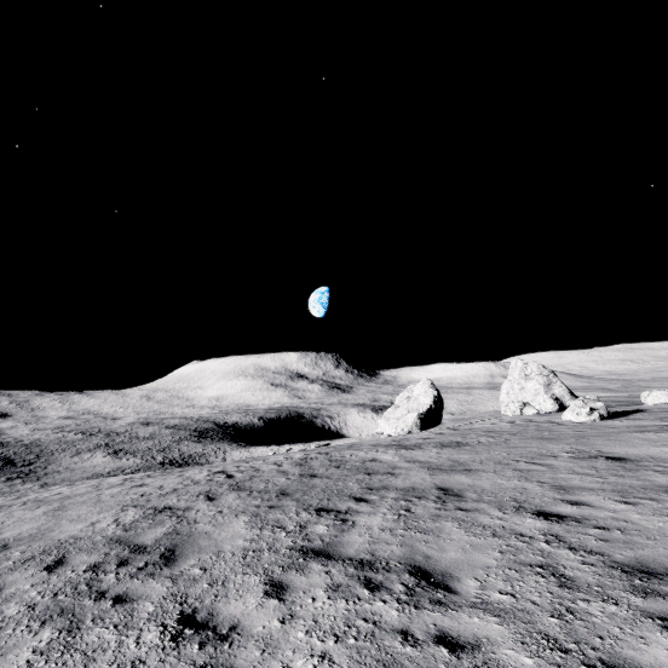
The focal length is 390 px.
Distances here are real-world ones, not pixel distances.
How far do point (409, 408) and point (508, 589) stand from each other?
37893 mm

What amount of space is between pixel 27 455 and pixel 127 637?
95.0 m

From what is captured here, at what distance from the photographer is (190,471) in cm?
1859

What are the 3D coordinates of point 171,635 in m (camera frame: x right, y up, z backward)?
(-1.76, -3.25, -4.17)

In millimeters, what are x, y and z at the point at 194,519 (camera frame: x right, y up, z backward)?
(-3060, -4052, -8371)

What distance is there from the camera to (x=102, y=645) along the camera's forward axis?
4.07m

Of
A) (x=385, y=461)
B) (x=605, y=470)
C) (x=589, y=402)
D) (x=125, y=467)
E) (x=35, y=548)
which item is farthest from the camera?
(x=125, y=467)

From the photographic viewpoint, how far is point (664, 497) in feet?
24.6

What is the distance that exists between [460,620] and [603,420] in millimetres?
21759

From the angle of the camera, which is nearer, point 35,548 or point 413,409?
point 35,548

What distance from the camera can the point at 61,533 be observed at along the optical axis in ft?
26.8

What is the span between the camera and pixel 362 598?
15.3ft

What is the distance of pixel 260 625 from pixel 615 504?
6.58 metres

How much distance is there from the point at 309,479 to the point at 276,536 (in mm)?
5139

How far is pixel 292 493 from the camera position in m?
10.2

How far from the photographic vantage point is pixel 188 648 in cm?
395

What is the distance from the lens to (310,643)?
3.91m

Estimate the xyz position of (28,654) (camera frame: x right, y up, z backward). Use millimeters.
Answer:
(-3224, -3377, -4003)

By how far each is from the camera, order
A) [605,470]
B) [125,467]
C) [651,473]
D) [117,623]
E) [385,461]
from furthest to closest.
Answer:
1. [125,467]
2. [385,461]
3. [605,470]
4. [651,473]
5. [117,623]

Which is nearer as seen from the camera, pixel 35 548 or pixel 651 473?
pixel 35 548

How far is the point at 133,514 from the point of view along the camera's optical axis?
9142 millimetres

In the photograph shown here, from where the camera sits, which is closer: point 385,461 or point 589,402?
point 385,461

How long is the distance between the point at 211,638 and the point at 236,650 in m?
0.40
